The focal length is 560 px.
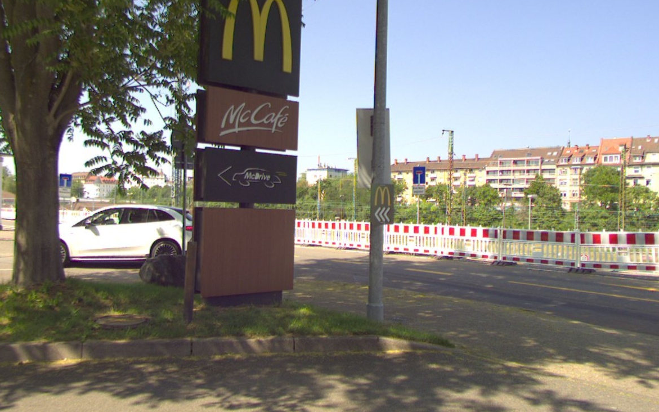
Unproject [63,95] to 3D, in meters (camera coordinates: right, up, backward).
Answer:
(-3.37, 1.34, -6.80)

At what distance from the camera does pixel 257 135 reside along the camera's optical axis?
288 inches

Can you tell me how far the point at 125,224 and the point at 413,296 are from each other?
8.40 meters

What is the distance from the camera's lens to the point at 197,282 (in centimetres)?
701

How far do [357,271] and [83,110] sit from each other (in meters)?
8.85

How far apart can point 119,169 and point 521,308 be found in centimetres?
668

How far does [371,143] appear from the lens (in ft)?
24.1

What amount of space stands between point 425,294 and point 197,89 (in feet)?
18.8

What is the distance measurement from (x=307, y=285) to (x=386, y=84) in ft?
16.3

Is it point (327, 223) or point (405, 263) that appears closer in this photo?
point (405, 263)

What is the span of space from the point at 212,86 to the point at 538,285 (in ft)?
28.9

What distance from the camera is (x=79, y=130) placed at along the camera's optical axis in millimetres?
7524

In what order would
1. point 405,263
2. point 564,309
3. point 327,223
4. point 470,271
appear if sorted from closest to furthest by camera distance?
point 564,309
point 470,271
point 405,263
point 327,223

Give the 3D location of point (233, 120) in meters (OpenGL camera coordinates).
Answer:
(-1.24, 1.06, -7.10)

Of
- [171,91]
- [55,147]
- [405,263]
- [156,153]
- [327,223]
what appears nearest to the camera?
[55,147]

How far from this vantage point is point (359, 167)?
280 inches

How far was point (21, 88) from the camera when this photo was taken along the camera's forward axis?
632 cm

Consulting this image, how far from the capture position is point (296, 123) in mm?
7757

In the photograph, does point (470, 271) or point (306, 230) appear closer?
point (470, 271)

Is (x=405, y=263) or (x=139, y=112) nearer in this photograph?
(x=139, y=112)

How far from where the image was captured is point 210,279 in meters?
6.86

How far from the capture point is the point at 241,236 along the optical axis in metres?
7.19

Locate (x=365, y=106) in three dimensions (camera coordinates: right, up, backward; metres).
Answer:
(0.46, 1.24, -7.30)
